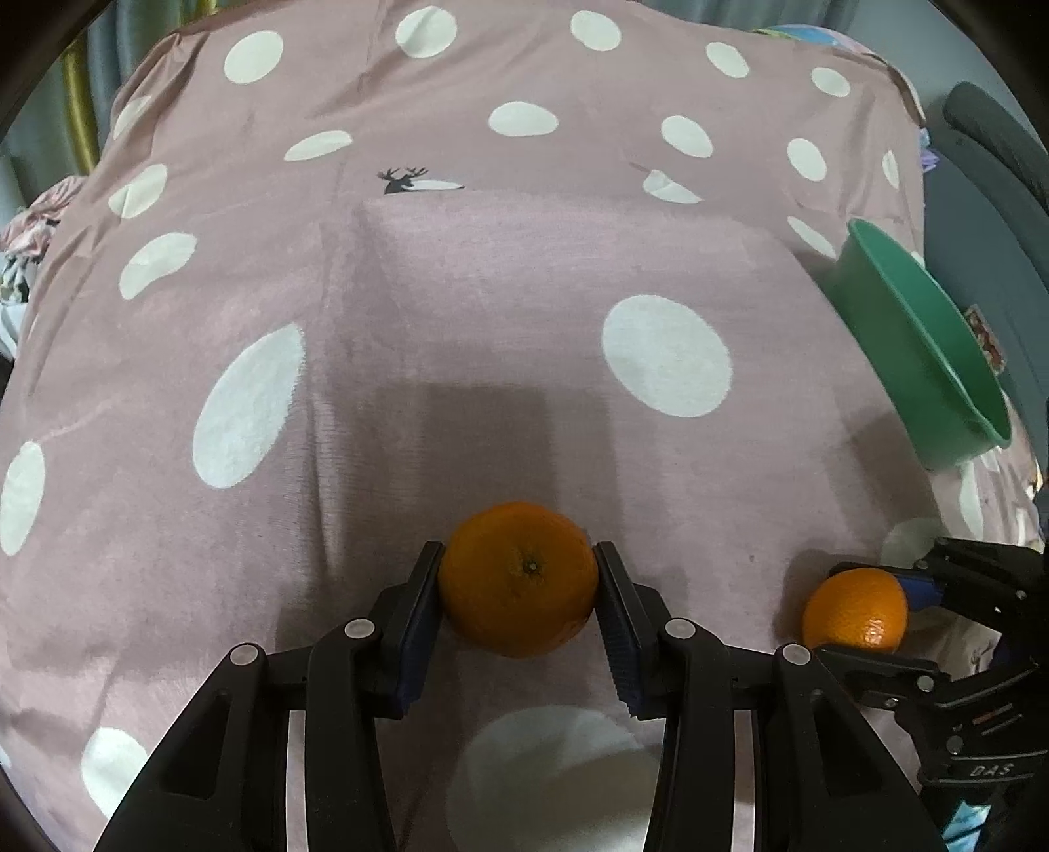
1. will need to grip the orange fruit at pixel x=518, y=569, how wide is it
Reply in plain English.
The real-world width of the orange fruit at pixel x=518, y=569 is close to 40 mm.
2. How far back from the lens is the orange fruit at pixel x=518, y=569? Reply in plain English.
In this image, the depth of the orange fruit at pixel x=518, y=569 is roughly 93 mm.
